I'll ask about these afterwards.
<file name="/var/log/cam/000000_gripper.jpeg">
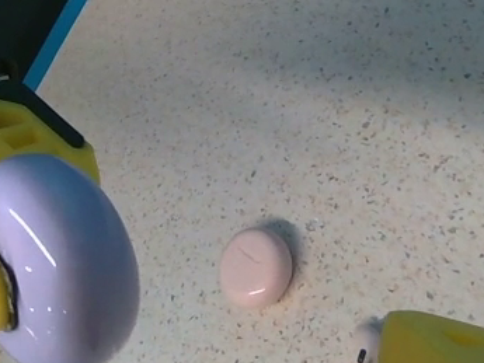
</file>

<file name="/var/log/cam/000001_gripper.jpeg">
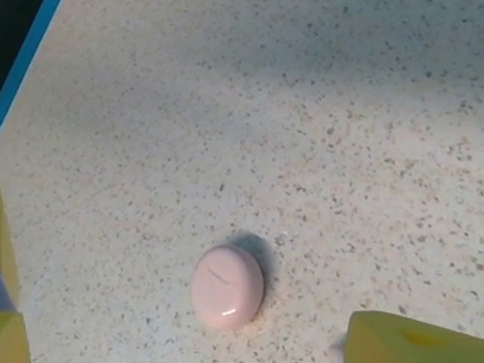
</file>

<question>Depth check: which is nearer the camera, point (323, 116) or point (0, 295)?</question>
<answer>point (0, 295)</answer>
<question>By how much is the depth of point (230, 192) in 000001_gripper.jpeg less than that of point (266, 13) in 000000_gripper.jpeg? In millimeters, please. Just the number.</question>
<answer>73</answer>
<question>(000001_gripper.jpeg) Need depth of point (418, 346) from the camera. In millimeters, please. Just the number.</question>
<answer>81</answer>
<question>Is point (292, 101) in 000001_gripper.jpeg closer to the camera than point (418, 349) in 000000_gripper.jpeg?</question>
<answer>no</answer>
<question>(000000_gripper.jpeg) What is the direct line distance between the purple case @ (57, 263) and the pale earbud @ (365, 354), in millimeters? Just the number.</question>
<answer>219</answer>
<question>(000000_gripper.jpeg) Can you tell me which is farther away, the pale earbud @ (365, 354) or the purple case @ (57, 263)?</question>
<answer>pale earbud</answer>
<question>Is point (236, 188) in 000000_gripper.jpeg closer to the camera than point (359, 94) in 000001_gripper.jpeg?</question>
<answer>no</answer>
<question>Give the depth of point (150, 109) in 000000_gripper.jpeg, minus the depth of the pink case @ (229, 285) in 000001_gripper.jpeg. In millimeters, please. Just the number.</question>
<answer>173</answer>
